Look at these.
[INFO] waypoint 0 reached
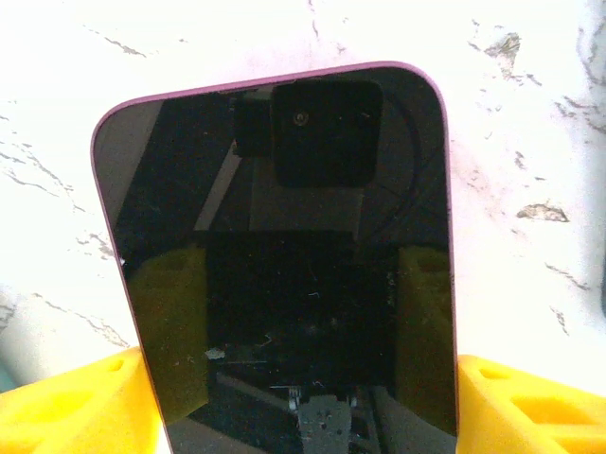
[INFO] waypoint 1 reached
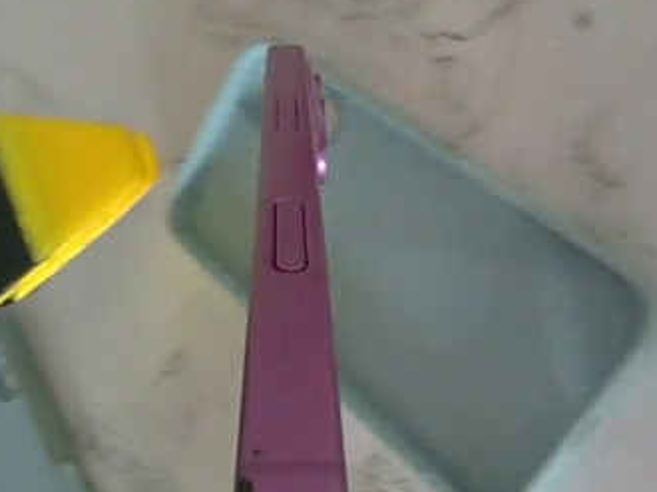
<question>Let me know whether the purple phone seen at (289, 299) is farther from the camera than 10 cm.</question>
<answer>no</answer>
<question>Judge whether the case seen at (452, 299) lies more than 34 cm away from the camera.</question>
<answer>no</answer>
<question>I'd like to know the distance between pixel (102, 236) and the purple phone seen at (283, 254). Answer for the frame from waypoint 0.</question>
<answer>approx. 5 cm</answer>
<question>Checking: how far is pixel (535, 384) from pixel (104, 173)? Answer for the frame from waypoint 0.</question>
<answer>approx. 10 cm</answer>
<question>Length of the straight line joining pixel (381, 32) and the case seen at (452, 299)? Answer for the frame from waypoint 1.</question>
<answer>approx. 8 cm</answer>
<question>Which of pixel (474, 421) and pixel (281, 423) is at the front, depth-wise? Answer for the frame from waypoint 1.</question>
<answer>pixel (281, 423)</answer>
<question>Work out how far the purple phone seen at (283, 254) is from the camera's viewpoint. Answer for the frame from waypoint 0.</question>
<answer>approx. 8 cm</answer>
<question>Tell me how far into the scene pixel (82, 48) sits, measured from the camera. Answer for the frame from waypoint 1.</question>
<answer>approx. 32 cm</answer>
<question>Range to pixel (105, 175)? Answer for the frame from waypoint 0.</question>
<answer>approx. 8 cm</answer>
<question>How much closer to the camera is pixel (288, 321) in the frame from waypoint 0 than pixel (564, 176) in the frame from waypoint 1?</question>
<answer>12 cm</answer>
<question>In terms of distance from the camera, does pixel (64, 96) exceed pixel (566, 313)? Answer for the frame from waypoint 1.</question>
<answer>yes</answer>
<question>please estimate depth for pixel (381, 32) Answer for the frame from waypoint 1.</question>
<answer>approx. 24 cm</answer>
